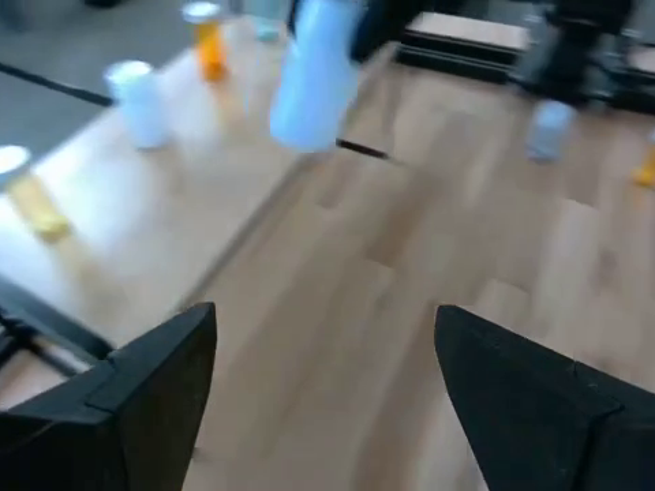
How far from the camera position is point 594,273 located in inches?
17.66

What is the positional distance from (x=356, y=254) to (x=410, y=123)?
0.789ft

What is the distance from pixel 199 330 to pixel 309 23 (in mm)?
163

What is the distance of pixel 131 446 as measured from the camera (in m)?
0.059

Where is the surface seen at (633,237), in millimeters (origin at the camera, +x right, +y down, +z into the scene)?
(315, -8, 476)

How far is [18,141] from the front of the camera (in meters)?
2.023

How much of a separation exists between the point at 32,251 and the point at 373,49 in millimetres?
254

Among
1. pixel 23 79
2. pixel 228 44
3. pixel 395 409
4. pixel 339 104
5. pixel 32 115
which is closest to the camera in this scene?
pixel 339 104

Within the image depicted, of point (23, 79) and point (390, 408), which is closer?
point (390, 408)

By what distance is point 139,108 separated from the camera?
1.072 feet

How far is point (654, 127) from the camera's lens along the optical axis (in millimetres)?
589

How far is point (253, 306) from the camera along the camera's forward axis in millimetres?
432

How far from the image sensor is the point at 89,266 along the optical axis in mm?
278

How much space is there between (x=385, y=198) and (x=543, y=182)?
185 mm

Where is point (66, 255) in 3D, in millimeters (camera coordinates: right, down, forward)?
(-176, 7, 283)

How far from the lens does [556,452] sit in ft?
0.224

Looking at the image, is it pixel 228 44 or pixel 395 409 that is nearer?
pixel 395 409

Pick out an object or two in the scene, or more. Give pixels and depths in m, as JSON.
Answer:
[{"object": "white medicine bottle", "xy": [313, 75], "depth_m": 0.213}, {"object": "orange bottle", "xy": [208, 40], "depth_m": 0.396}]
